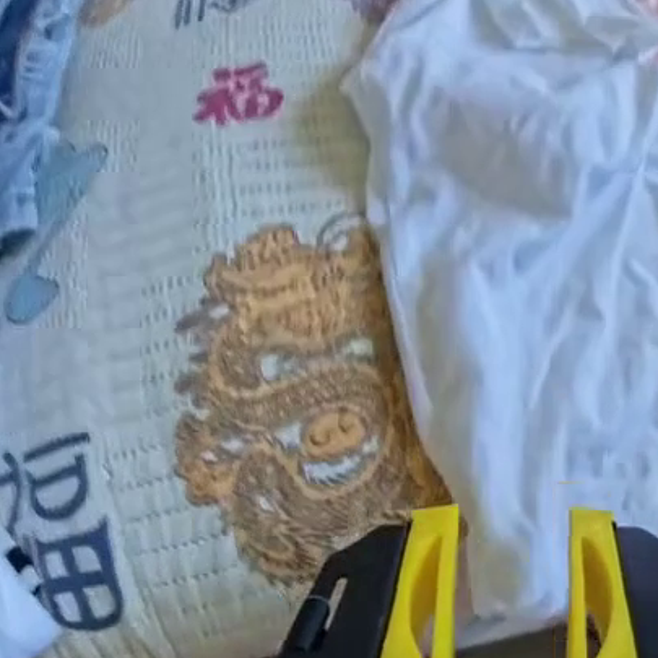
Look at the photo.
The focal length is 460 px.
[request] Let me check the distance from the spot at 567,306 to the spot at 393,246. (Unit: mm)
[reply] Around 88 millimetres.
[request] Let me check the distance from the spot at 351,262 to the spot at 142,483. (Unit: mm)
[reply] Around 131 millimetres.
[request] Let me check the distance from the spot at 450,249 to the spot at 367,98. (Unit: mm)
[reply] Around 104 millimetres.
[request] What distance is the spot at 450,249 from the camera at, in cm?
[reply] That's 21.2 centimetres.
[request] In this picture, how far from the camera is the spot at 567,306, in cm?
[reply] 20.7 centimetres, roughly.
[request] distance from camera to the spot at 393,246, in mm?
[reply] It's about 217 millimetres away.
